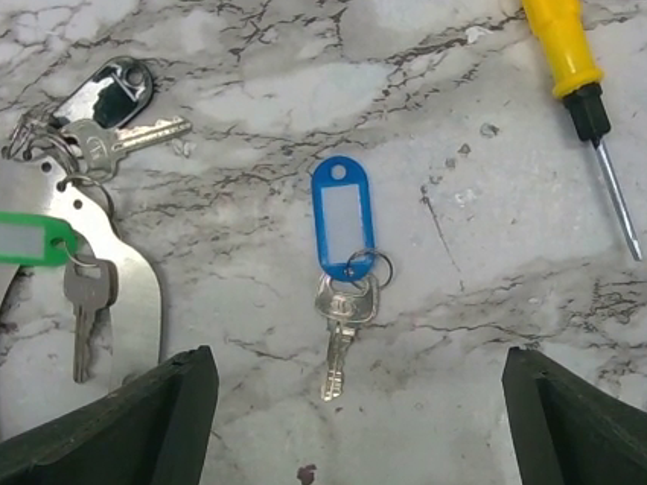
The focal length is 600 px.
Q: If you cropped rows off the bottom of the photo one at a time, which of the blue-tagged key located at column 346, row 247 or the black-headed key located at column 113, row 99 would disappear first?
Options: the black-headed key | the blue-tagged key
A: the blue-tagged key
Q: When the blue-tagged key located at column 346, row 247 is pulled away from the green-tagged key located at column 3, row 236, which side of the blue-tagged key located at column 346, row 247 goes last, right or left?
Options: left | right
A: left
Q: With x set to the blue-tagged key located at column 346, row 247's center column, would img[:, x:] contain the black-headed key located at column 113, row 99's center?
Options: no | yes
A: no
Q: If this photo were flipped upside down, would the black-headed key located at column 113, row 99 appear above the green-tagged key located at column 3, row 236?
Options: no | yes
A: no
